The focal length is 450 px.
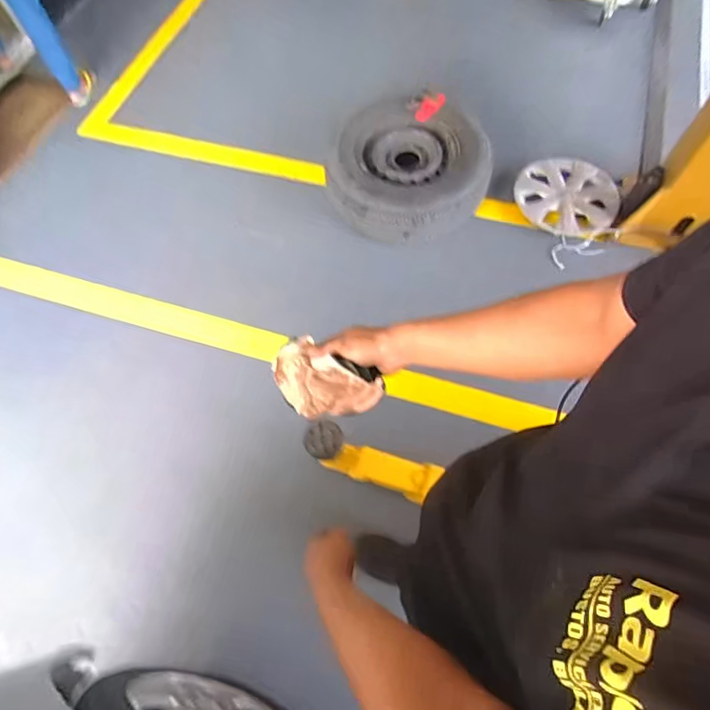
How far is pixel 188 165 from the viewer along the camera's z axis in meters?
2.009

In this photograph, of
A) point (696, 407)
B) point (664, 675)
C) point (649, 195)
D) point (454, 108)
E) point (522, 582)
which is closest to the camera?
point (664, 675)

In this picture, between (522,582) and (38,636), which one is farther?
(38,636)

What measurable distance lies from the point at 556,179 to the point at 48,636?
2124 mm

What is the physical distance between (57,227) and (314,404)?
6.511 ft

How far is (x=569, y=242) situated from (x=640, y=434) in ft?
5.294

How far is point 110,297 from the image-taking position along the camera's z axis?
175.2 centimetres

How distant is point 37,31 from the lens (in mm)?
1976

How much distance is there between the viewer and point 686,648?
0.171 metres

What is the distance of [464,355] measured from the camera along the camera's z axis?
54.0 centimetres

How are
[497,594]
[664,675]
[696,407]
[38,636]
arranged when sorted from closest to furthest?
1. [664,675]
2. [696,407]
3. [497,594]
4. [38,636]

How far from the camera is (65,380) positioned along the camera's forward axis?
4.996 ft

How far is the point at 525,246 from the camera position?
171.1 centimetres

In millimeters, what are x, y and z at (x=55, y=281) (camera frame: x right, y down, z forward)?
(-1170, -287, 1773)

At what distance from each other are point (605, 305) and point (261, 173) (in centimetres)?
178.0

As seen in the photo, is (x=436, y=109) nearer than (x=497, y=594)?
No

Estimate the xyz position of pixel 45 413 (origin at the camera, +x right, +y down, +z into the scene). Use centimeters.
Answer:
(-99.4, 18.6, 145.8)

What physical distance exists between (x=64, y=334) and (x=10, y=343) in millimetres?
191

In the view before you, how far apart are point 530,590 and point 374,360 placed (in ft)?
1.177

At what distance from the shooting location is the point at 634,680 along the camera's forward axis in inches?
6.86

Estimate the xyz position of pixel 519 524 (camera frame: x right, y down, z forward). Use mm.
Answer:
(127, 130, 349)

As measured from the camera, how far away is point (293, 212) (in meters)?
1.937
